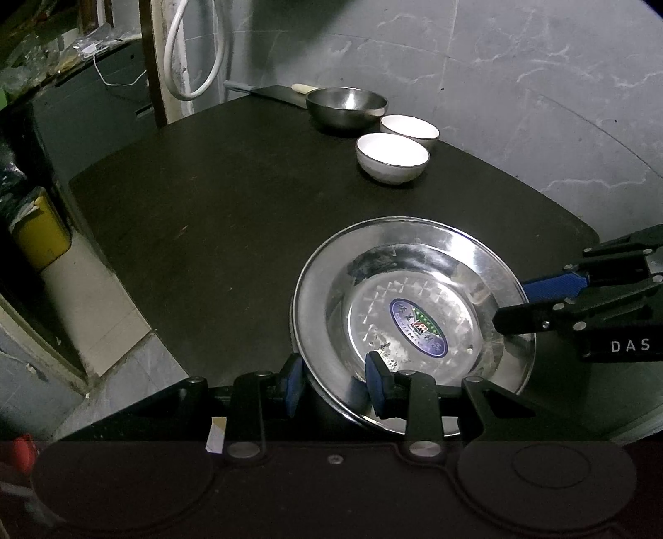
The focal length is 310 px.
* **foreground pick, the spot at 407,166 vs the top steel plate at 414,315:** top steel plate at 414,315
* **the spot at 488,171 range from camera (cm):** 40.7
* **depth at the spot at 534,83 (cm):** 30.0
* **Euclidean distance the spot at 488,171 to the top steel plate at 414,315 (cm):** 33.0
* **the spot at 499,324 z-depth (cm):** 17.5
* **depth to the spot at 128,341 (cm):** 96.1
* **depth at the spot at 174,123 (cm):** 46.0
* **distance camera to the spot at 515,74 (cm):** 31.0
